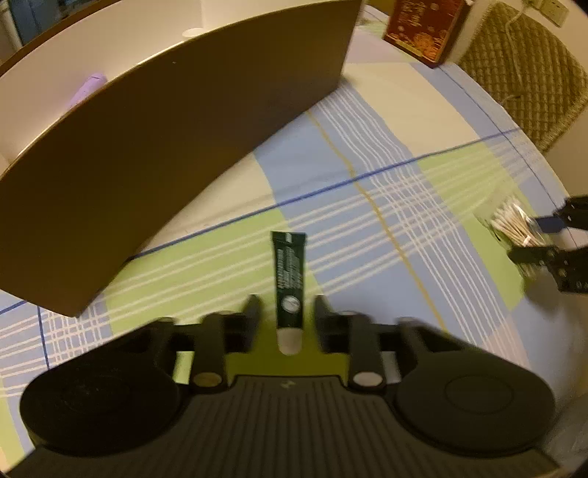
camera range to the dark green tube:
175 mm
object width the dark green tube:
18 mm
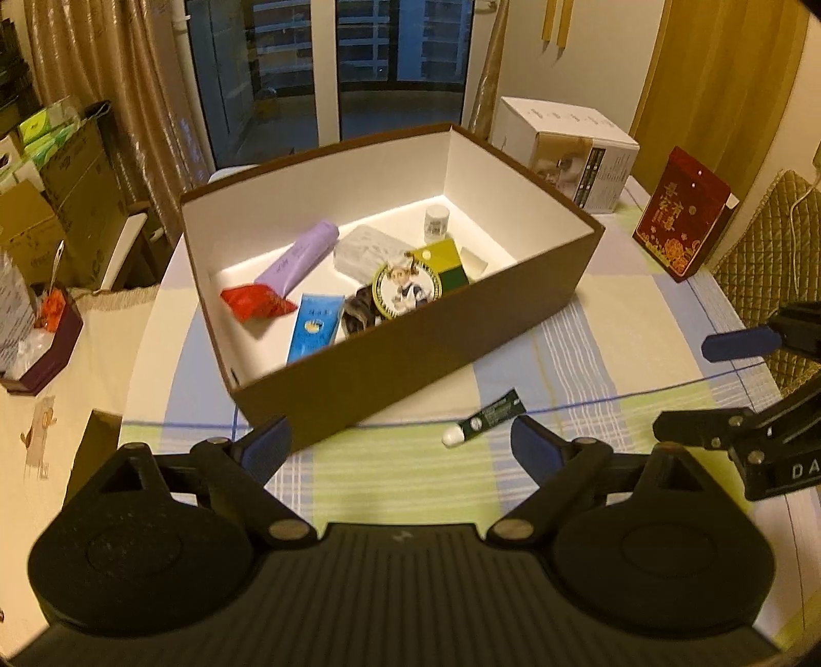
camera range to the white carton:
415 mm
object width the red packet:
35 mm
